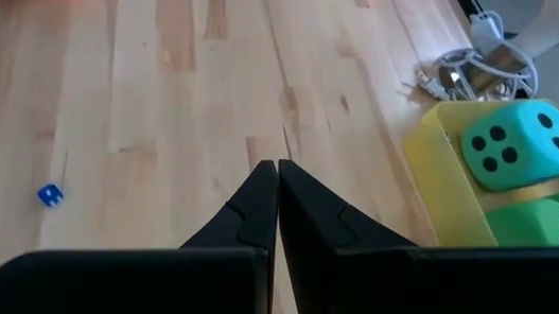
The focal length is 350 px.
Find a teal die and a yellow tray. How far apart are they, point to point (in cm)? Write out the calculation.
Teal die: at (524, 149), depth ≈ 34.4 cm
Yellow tray: at (458, 202), depth ≈ 32.3 cm
Offset in the image plane ≈ 9.3 cm
Depth offset = 34.4 − 32.3 = 2.1 cm
Straight-line distance = √(offset in the image plane² + depth offset²) = √(9.3² + 2.1²) = 9.5 cm
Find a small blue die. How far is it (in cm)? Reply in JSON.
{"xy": [51, 195], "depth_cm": 27.6}
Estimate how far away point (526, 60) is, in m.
0.40
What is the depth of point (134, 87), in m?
0.35
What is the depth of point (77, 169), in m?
0.30
